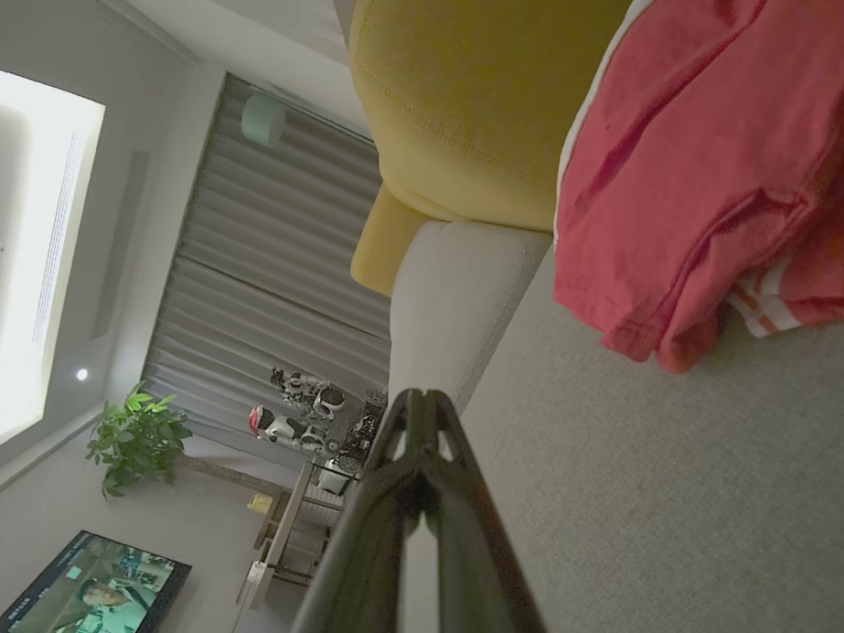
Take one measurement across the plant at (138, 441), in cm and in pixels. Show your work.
Actual span ≈ 75.2 cm
Opposite edges: (115, 496), (157, 398)
Apparent span = √((157 - 115)² + (496 - 398)²) = 107 px
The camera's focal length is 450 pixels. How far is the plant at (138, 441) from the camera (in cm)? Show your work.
Distance = focal length × actual span / apparent span = 450 × 75.2 / 107 = 316.3 cm
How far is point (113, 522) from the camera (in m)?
2.947
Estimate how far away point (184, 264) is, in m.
3.735
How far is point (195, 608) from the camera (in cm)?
265.7
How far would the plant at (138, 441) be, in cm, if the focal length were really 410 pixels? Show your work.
Distance = focal length × actual span / apparent span = 410 × 75.2 / 107 = 288.1 cm
